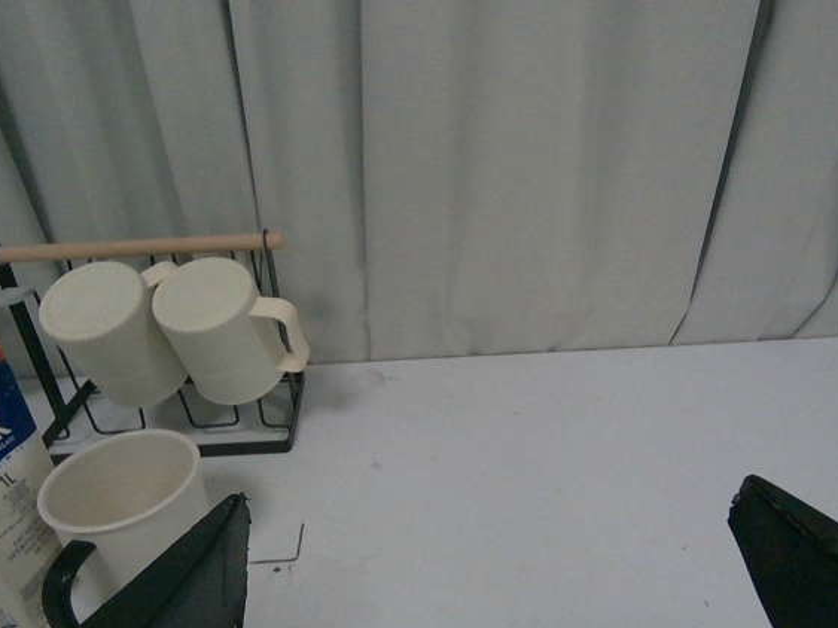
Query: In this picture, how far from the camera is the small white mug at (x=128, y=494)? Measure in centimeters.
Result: 41.9 cm
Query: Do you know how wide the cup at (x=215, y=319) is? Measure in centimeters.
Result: 8.6 cm
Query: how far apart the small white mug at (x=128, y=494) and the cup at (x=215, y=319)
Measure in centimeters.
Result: 13.9 cm
